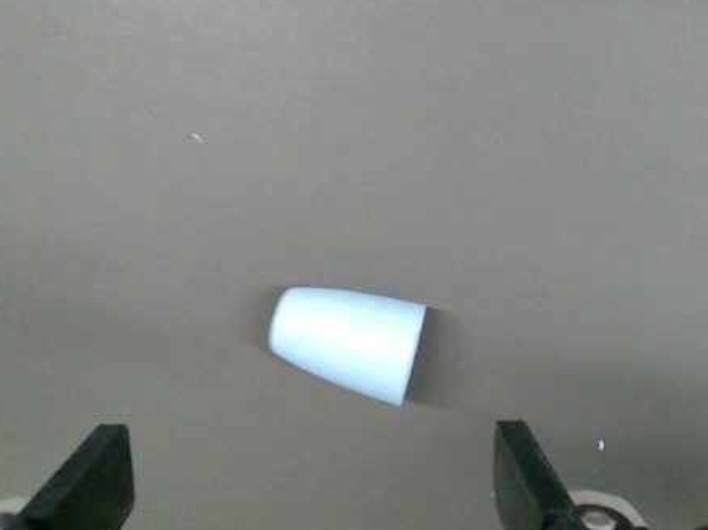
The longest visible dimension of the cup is 11.2 centimetres.
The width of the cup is 7.0 centimetres.
